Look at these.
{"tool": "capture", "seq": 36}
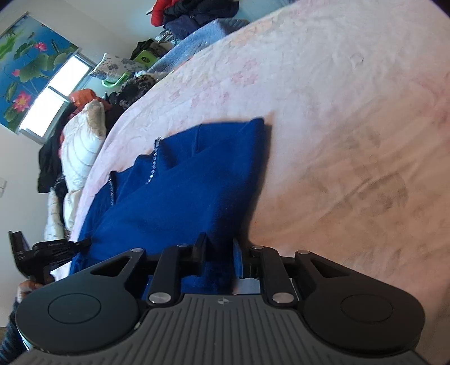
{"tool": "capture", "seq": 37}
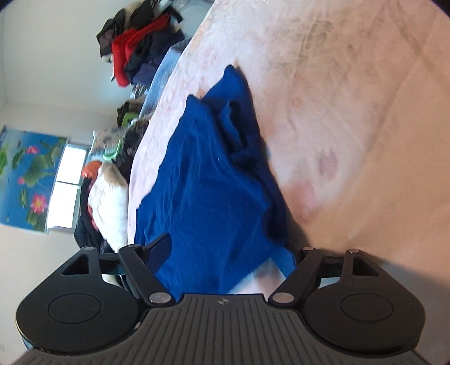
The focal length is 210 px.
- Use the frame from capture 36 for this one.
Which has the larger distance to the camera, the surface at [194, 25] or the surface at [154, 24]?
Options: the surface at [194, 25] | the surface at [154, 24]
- the surface at [154, 24]
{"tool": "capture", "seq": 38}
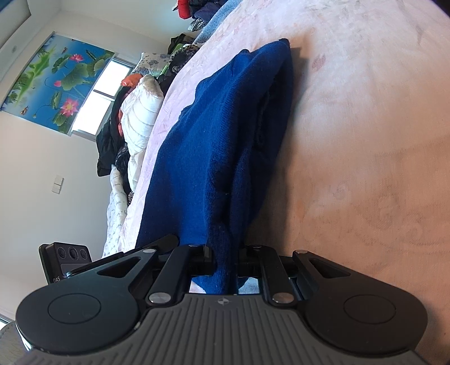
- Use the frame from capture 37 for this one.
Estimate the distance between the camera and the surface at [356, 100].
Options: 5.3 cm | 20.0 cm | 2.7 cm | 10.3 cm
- 10.3 cm
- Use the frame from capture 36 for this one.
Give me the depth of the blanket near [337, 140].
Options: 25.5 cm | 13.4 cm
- 13.4 cm
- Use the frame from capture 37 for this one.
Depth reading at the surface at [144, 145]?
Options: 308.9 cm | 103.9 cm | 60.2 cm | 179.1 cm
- 60.2 cm
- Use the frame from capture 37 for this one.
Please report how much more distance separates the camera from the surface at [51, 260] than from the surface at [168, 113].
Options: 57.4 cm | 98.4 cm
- 98.4 cm
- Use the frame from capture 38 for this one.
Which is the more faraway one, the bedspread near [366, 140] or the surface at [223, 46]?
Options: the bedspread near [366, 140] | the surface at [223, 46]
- the surface at [223, 46]
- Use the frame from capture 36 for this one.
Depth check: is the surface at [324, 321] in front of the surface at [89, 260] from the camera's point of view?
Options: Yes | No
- Yes
